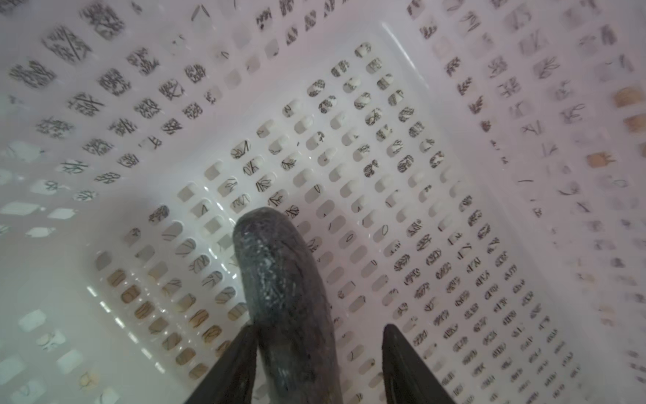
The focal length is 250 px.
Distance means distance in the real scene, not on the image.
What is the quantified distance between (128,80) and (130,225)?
68mm

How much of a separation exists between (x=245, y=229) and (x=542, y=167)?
0.444 ft

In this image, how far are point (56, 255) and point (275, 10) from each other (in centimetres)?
14.0

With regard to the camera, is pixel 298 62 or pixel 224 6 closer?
pixel 224 6

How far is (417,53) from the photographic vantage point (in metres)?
0.122

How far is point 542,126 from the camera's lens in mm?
106

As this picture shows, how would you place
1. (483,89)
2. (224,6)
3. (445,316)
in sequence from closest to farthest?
(224,6) → (483,89) → (445,316)

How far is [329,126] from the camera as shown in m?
0.127

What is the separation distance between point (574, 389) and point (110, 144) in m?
0.278

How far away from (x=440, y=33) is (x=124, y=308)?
19.0cm

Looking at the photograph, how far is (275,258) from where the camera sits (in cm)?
9.2

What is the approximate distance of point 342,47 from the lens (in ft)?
0.412

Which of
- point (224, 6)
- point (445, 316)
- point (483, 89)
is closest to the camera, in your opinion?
point (224, 6)

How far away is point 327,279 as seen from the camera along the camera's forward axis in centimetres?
13.2

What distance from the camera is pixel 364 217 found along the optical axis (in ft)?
0.433

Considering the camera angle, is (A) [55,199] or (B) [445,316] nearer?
(A) [55,199]

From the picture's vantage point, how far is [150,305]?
12.0 cm

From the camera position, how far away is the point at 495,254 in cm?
14.3

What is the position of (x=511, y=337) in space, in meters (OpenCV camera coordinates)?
(0.110, 0.074, 0.147)

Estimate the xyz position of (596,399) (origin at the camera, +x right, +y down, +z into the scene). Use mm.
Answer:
(175, 118, 161)

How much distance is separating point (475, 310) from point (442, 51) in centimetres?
13.1

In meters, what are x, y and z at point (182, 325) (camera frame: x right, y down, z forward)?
(-0.070, 0.058, 0.123)

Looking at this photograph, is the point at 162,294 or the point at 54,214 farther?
the point at 162,294
